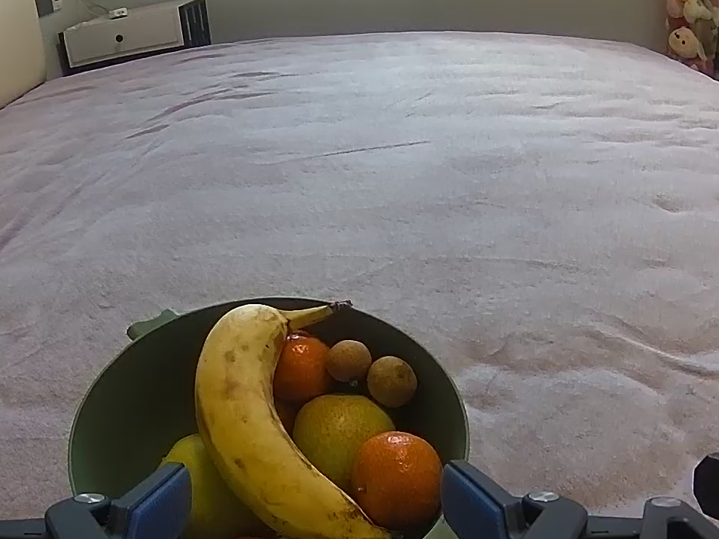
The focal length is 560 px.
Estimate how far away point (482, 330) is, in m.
0.417
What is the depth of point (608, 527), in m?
0.088
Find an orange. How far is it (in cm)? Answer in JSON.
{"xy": [397, 468], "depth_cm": 25.3}
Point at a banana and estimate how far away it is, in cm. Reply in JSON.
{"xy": [251, 448], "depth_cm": 24.6}
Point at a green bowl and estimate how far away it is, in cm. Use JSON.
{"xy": [138, 407], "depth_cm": 32.0}
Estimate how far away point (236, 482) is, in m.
0.242
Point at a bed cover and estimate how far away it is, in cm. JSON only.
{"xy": [644, 278], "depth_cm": 44.4}
